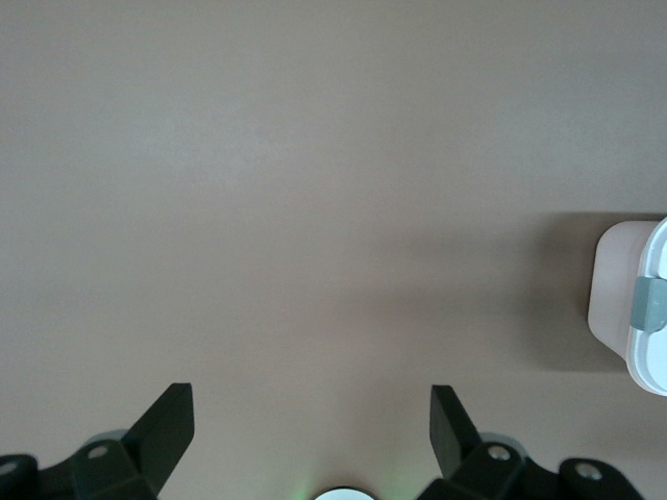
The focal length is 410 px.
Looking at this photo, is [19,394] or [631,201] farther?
[19,394]

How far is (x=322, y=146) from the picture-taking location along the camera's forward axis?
1.960 ft

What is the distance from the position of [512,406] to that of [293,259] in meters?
0.43

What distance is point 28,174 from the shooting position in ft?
2.00

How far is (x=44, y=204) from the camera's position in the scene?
61.5 centimetres

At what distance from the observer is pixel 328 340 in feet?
2.11

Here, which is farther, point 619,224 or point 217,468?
point 217,468

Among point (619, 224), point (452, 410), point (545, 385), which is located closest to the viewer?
point (452, 410)

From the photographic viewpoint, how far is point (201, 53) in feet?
1.90

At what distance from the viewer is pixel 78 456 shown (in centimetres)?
10.2

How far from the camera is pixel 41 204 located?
0.61 m

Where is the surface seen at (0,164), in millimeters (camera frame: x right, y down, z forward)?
(-508, -137, 606)

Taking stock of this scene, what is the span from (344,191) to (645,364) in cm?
44.7

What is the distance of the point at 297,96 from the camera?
1.924ft

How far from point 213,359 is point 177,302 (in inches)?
4.28

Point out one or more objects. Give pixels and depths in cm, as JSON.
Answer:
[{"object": "box", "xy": [633, 313], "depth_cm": 48.2}]

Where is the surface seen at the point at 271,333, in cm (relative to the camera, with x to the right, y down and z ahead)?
(-10.4, 12.6, 64.4)

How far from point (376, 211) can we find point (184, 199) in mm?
291
